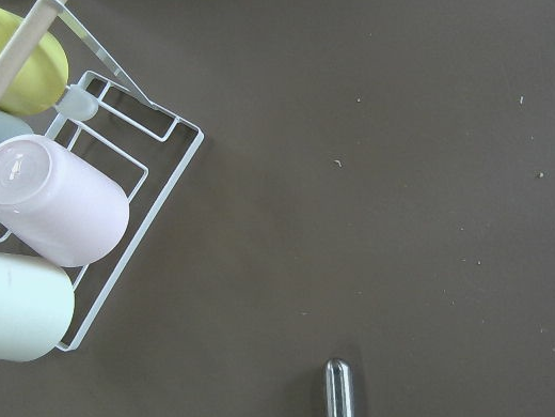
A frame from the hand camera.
From the lens, the cup rack at 151,210 is about 455 mm away.
The cup rack at 151,210 and the spot at 337,124 sit about 189 mm from each other.
In this image, the depth of the spot at 38,81 is roughly 375 mm.
The depth of the spot at 532,31 is 458 mm.
The camera sees the spot at 345,238 at a depth of 438 mm.
A straight line from the spot at 324,314 to the spot at 345,238 would be 68 mm long.
From the lens, the spot at 335,220 is about 442 mm away.
The distance between the camera and the spot at 324,314 comes out to 427 mm.
